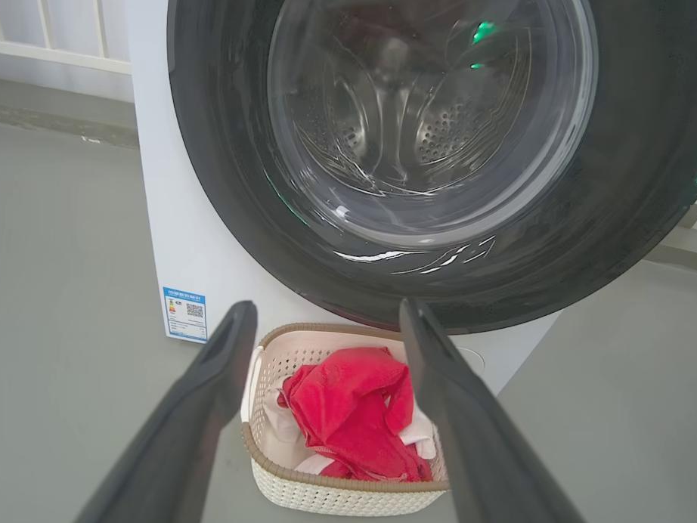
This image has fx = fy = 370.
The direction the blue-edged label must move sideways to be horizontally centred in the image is right.
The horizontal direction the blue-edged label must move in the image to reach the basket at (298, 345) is right.
